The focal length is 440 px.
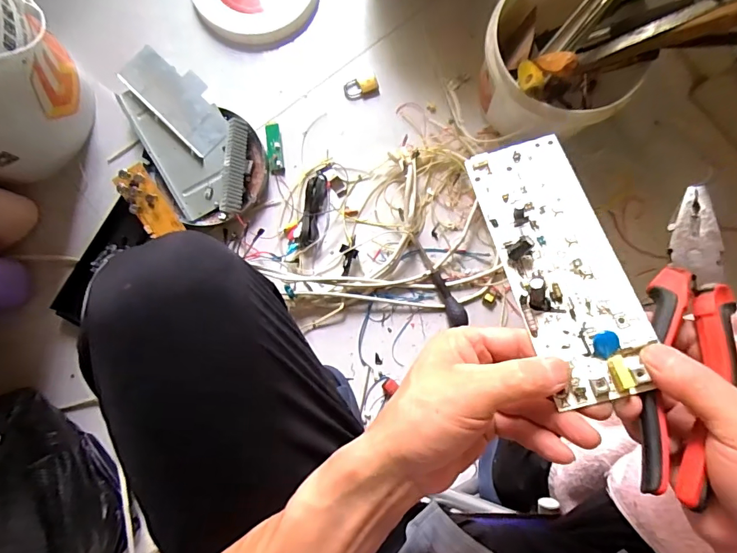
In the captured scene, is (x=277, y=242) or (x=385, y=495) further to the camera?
(x=277, y=242)

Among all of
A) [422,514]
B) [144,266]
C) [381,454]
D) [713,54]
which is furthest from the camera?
[713,54]

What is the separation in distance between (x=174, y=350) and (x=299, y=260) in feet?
1.444

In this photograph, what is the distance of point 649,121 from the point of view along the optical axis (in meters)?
0.747

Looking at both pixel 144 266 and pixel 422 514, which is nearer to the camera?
pixel 144 266

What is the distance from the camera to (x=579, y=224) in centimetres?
29.9

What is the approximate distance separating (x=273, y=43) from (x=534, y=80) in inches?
18.48

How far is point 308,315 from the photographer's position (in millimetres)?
735

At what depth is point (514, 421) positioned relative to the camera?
0.279 m

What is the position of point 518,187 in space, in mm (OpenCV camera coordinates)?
(110, -66, 322)

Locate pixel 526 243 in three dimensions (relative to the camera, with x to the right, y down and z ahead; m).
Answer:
(0.105, -0.022, 0.289)

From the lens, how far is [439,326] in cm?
72.1

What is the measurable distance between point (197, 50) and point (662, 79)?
2.622ft

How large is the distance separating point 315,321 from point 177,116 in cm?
42.3

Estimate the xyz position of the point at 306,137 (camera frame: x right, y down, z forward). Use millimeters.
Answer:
(-106, -238, 759)

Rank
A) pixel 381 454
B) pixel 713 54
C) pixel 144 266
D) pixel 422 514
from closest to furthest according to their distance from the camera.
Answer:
pixel 381 454 < pixel 144 266 < pixel 422 514 < pixel 713 54

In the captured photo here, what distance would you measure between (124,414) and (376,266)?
0.481 meters

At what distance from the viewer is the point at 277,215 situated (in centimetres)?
75.1

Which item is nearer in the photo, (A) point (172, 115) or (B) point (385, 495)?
(B) point (385, 495)

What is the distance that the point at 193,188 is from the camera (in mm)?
744

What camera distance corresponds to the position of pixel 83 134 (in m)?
0.756

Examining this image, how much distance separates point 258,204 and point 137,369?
0.480 metres

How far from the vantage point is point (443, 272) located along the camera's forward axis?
2.402 feet
